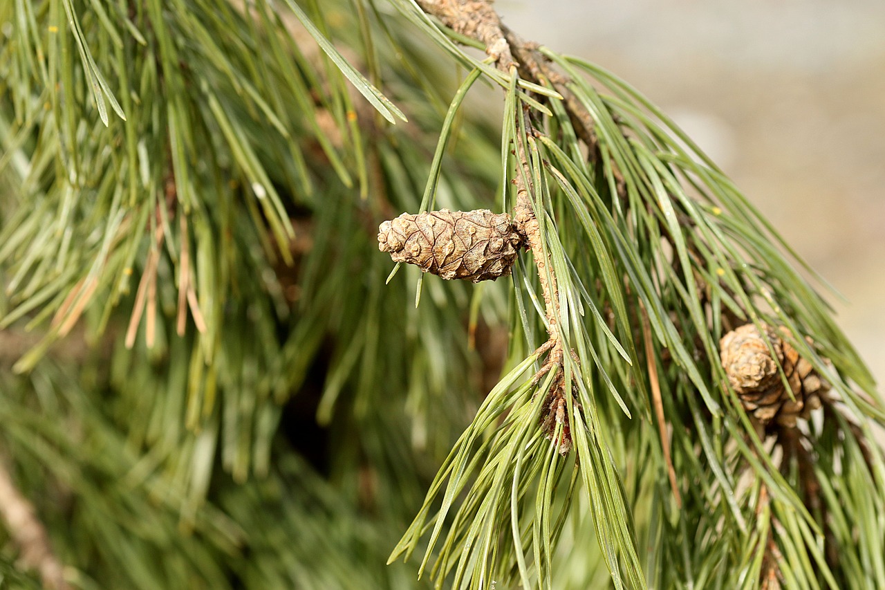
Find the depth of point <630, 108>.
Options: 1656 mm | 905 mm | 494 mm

494 mm

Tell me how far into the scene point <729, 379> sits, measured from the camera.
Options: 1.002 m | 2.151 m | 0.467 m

0.467 m

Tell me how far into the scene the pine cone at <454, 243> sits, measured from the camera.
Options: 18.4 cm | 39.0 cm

39.0 cm

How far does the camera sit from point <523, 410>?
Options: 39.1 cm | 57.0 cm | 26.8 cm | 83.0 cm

39.1 cm

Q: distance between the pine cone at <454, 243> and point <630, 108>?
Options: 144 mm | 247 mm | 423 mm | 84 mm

144 mm

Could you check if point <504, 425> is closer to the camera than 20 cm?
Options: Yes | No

No

